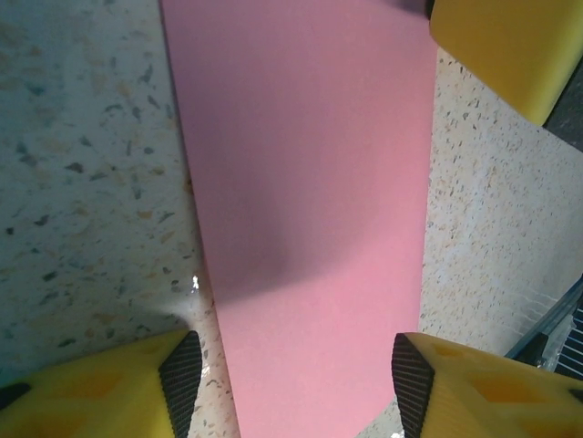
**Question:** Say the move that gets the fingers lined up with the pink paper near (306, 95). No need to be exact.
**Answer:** 2 millimeters to the right; 59 millimeters up

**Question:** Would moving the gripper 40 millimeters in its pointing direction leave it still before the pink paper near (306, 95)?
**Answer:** No

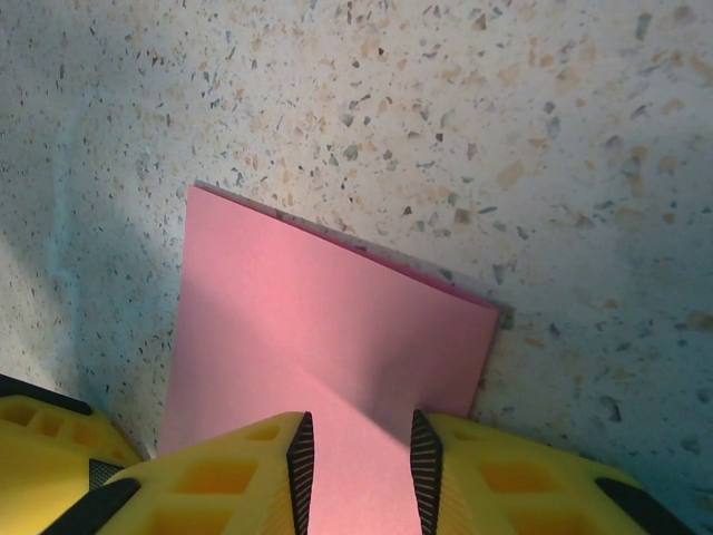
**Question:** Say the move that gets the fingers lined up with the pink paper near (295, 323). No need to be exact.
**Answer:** 17 millimeters to the left; 11 millimeters up

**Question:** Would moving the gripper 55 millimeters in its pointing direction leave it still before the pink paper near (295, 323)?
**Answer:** No

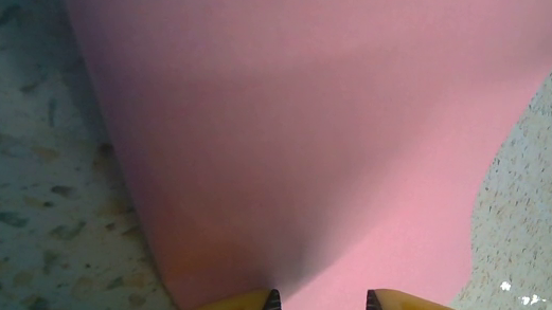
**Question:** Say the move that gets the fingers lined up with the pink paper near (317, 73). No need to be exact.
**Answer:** 1 millimeter to the left; 50 millimeters up

